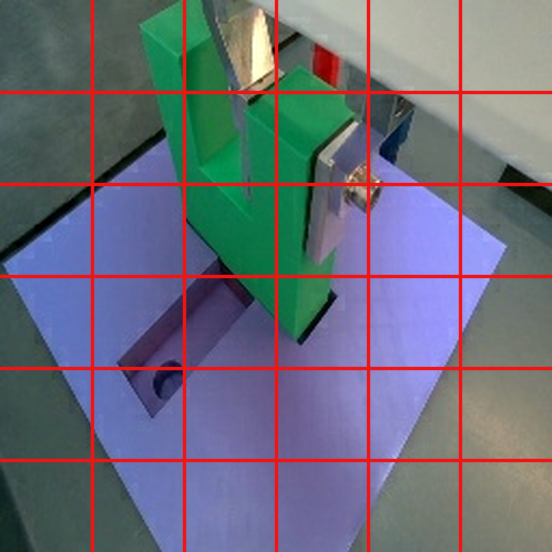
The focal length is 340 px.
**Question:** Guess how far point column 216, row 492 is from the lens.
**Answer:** 15.6 centimetres

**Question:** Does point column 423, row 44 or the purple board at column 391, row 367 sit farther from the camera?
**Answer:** The purple board at column 391, row 367

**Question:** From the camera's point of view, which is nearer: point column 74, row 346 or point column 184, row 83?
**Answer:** Point column 184, row 83

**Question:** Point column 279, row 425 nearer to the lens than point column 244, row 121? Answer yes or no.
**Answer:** No

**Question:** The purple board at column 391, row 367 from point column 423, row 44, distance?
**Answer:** 14.2 centimetres

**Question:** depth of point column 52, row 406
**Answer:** 23.0 centimetres

